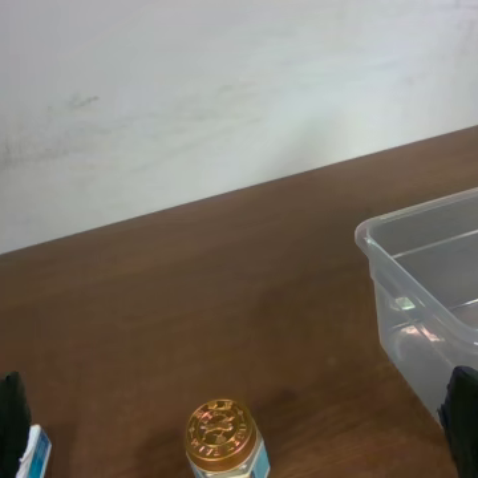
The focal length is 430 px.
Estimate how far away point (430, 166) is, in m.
0.582
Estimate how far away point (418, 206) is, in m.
0.299
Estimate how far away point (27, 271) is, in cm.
53.8
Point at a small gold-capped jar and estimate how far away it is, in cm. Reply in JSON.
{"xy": [226, 449], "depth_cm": 21.6}
